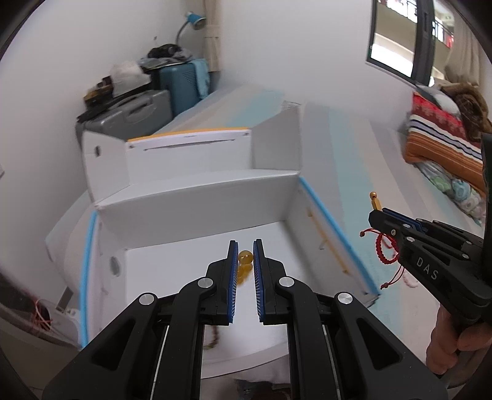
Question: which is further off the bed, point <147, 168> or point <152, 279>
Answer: point <147, 168>

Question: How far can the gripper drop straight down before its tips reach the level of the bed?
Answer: about 186 millimeters

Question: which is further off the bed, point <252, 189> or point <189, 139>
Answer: point <252, 189>

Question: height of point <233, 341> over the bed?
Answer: about 0 millimeters

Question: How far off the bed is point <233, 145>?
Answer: about 57 millimeters

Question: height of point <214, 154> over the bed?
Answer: about 40 millimeters

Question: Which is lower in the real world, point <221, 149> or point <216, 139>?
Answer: point <221, 149>

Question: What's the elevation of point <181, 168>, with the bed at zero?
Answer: about 21 millimeters

